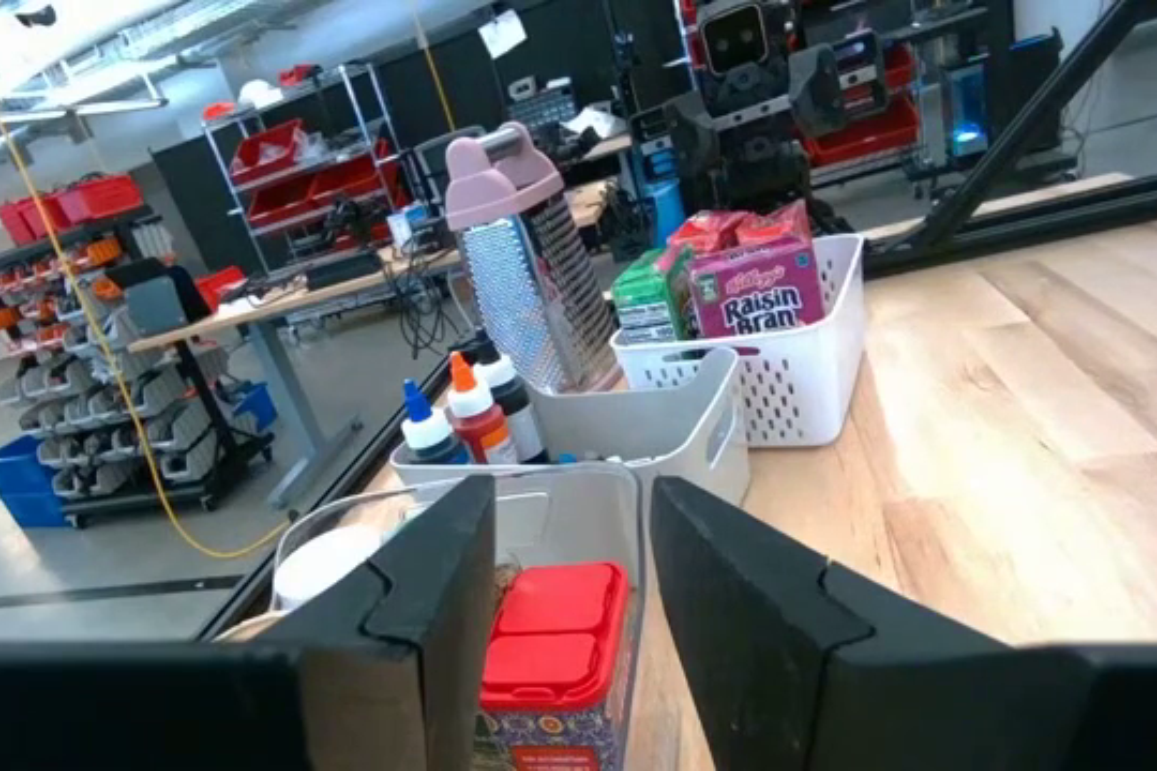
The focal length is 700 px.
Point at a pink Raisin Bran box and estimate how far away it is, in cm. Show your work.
Pixel: (753, 281)
Edges: (692, 303), (816, 276)
Size in the image = sqrt((816 - 692)**2 + (303 - 276)**2) = 127 px
True size ~ 7.7 cm
Depth = focal length * true size / size in the image = 700 * 7.7 / 127 = 42.4 cm
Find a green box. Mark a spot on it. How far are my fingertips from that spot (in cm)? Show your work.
Where the fingertips would meet: at (578, 513), depth ~ 11.0 cm
Green box: at (648, 288), depth ~ 45.4 cm
Ahead = object depth - fingertip depth = 45.4 - 11.0 = 34.4 cm
Right of the fingertips ~ 7.8 cm
Down from the fingertips ~ -8.7 cm
Distance = sqrt(ahead**2 + right**2 + down**2) = sqrt(34.4**2 + 7.8**2 + (-8.7)**2) = 36.3 cm
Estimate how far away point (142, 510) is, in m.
3.243
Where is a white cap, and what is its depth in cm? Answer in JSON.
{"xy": [429, 431], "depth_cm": 42.2}
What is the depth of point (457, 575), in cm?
7.5
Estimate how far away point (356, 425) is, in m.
3.357
